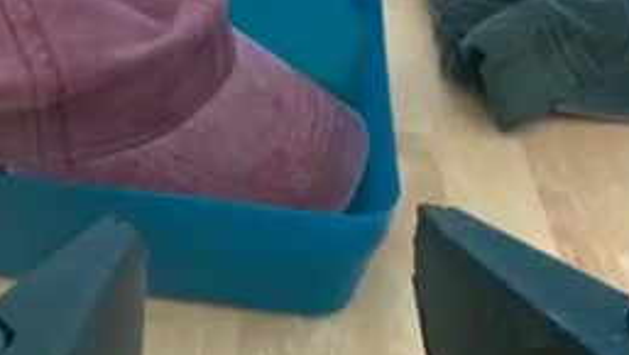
Question: which one is more distant the surface at (473,52) or the surface at (6,91)
(A) the surface at (473,52) (B) the surface at (6,91)
Answer: A

Question: Let me know the depth of the surface at (608,204).
(A) 213 mm (B) 410 mm
Answer: B

Question: Estimate depth: the surface at (118,84).
(A) 141 mm (B) 280 mm
Answer: B

Question: Can you measure the surface at (608,204) to the surface at (118,84)?
(A) 154 mm (B) 252 mm
Answer: B

Question: please estimate depth for the surface at (348,150)
(A) 354 mm (B) 246 mm
Answer: A

Question: The surface at (267,255): more than 700 mm from the lens or not?
(A) No (B) Yes
Answer: A

